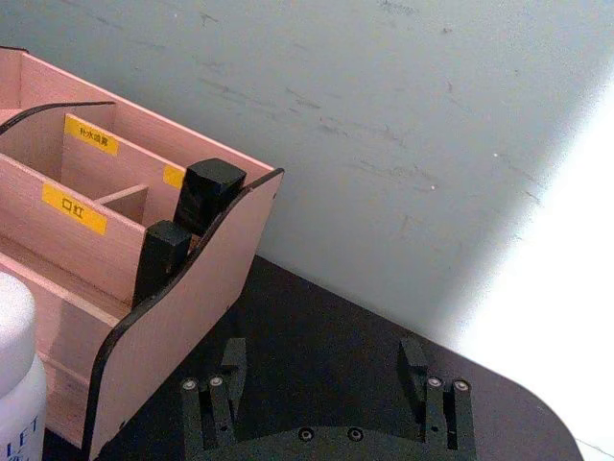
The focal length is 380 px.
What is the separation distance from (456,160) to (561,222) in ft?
0.382

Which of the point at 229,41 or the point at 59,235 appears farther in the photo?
the point at 229,41

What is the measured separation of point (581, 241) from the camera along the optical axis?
14.20 inches

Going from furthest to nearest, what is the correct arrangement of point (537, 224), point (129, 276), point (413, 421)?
point (537, 224)
point (413, 421)
point (129, 276)

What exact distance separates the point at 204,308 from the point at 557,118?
34.0 centimetres

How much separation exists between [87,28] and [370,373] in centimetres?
47.7

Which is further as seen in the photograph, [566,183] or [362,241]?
[362,241]

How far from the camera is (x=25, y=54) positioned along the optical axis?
0.347m

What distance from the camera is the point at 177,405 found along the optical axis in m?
0.253

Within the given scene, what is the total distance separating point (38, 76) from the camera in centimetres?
34.8

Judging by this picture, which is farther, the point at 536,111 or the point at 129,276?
the point at 536,111

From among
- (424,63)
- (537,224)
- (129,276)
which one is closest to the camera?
(129,276)

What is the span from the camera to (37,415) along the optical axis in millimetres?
124

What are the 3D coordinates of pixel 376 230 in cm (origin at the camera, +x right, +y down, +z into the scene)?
(7.9, -0.1, 41.3)

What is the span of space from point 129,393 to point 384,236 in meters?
0.286

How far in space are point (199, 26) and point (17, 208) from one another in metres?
0.252

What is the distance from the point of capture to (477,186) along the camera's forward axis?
0.369m

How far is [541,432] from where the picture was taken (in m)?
0.359

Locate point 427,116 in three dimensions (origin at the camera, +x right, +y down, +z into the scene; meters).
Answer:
(0.117, -0.109, 0.359)

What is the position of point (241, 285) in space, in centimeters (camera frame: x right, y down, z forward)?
(-6.0, 5.2, 35.8)

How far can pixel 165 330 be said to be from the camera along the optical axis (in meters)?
0.223

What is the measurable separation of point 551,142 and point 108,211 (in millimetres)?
366

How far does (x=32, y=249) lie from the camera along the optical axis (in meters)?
0.262
